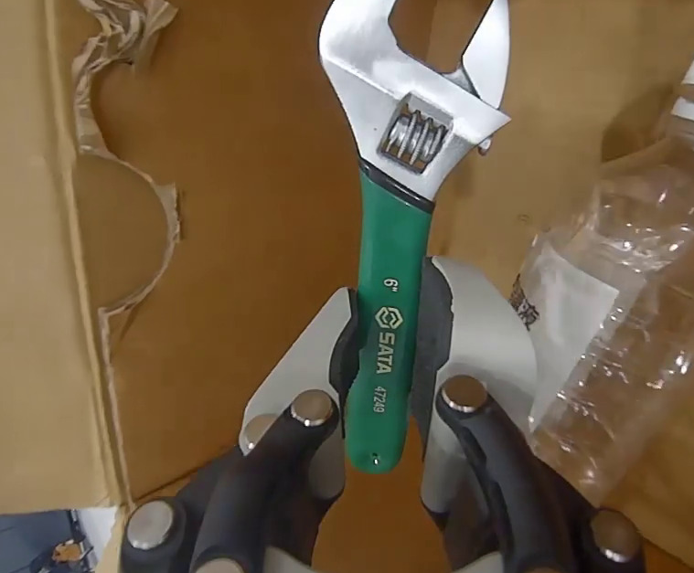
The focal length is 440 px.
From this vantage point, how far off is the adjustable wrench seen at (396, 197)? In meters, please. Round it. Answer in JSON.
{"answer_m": 0.10}

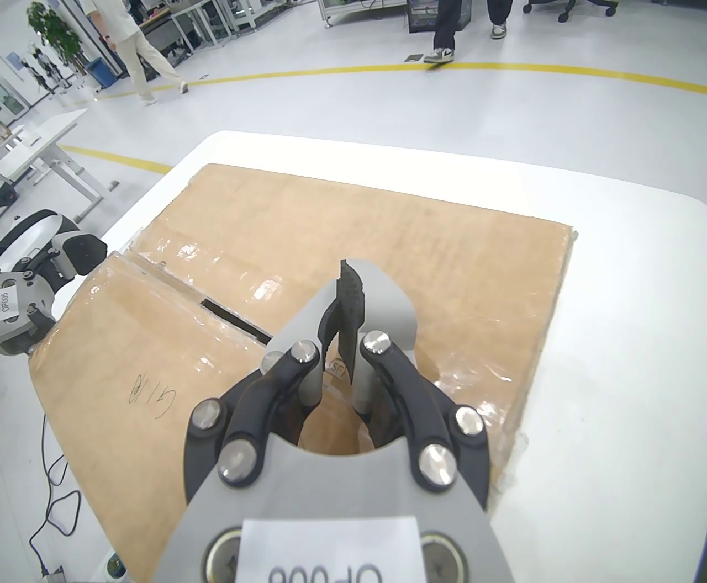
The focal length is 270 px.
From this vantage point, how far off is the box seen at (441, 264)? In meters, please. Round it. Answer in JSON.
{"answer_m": 0.13}

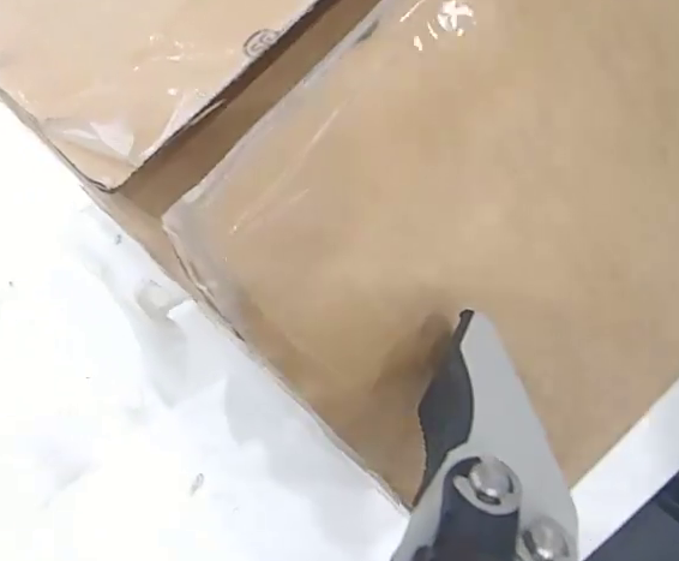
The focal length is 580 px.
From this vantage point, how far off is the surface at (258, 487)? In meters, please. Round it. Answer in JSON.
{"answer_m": 0.31}

